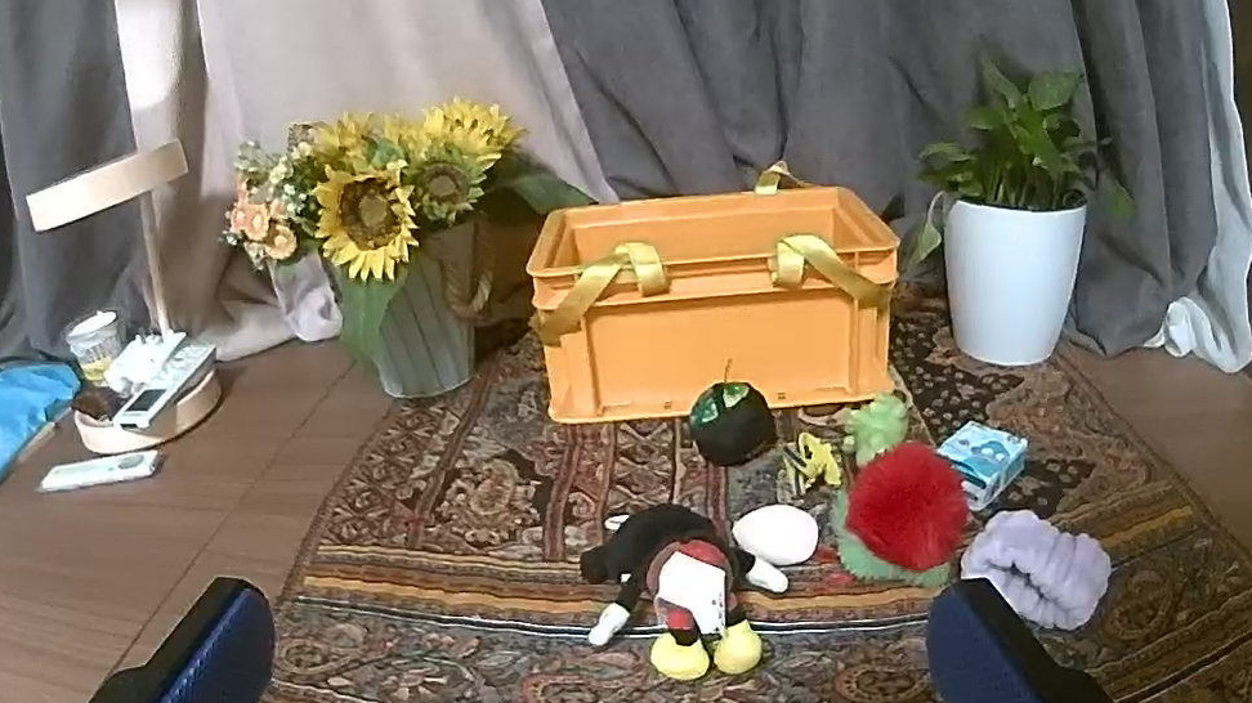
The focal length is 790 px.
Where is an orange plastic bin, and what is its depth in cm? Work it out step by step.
Position in the image: (656, 300)
Opposite edges: (532, 320), (891, 287)
Size in the image = sqrt((891 - 532)^2 + (320 - 287)^2) = 361 px
Physical size: about 28.8 cm
Depth = focal length * physical size / size in the image = 790 * 28.8 / 361 = 63.0 cm
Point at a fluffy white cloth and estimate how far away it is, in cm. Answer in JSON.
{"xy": [1049, 573], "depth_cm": 38.4}
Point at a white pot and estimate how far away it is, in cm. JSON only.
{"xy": [1013, 265], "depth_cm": 63.1}
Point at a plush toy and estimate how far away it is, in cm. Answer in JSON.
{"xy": [670, 555], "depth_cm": 40.8}
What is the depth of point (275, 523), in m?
0.587
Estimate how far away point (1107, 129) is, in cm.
61.8
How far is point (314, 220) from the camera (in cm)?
61.8
